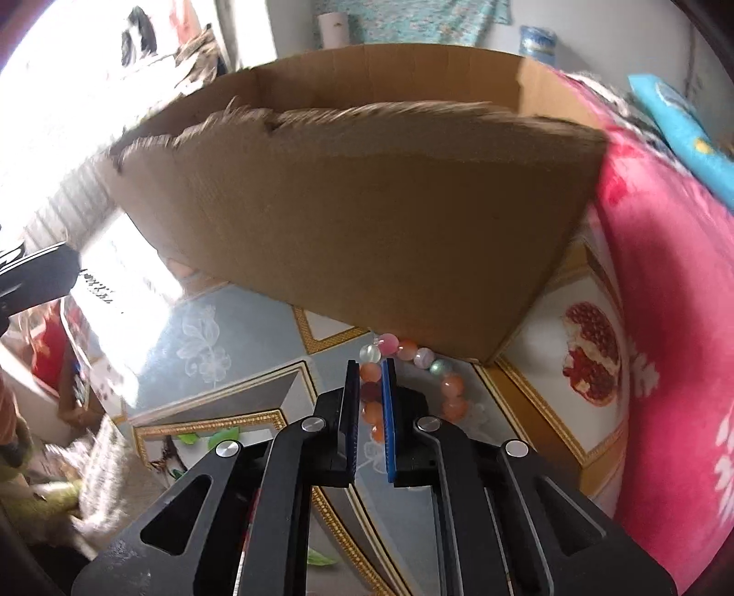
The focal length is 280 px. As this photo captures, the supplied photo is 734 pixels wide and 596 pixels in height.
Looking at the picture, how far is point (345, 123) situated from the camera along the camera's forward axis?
5.7 centimetres

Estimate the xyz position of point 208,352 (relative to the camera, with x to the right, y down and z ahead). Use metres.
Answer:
(-0.101, 0.031, 0.149)

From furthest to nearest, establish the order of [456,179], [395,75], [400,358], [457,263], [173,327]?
1. [395,75]
2. [173,327]
3. [400,358]
4. [457,263]
5. [456,179]

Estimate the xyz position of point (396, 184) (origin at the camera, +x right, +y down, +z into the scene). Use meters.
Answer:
(0.005, -0.030, 0.068)

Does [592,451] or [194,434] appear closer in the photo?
[592,451]

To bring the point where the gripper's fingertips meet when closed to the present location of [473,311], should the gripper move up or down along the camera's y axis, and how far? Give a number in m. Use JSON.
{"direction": "up", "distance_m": 0.033}

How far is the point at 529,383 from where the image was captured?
0.121 m

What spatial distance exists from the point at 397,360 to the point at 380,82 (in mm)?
258

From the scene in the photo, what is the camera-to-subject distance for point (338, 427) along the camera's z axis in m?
0.080

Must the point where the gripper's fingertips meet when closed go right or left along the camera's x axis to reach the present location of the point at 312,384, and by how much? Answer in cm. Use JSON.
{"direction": "left", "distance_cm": 3.3}

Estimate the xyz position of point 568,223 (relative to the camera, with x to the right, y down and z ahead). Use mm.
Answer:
(48, -19, 56)

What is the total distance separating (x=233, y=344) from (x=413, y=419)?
118mm

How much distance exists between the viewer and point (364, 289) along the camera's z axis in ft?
0.388

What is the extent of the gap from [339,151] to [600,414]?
0.545ft

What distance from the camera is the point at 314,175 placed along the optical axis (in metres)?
0.075

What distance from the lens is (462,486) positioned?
5.4cm

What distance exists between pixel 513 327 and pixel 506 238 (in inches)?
1.76

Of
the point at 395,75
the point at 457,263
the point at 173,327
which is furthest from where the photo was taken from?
the point at 395,75

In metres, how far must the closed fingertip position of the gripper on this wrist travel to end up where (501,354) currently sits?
0.064

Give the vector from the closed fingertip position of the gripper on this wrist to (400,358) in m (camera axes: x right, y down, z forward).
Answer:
(0.011, -0.009, 0.006)

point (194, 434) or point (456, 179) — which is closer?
point (456, 179)

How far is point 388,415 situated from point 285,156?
3.39 inches

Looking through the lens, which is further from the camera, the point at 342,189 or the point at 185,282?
the point at 185,282

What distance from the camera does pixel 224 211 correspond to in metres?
0.108

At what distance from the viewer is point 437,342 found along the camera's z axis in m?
0.130

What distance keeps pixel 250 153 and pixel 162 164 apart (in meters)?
0.067

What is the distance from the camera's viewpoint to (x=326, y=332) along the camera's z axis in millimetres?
151
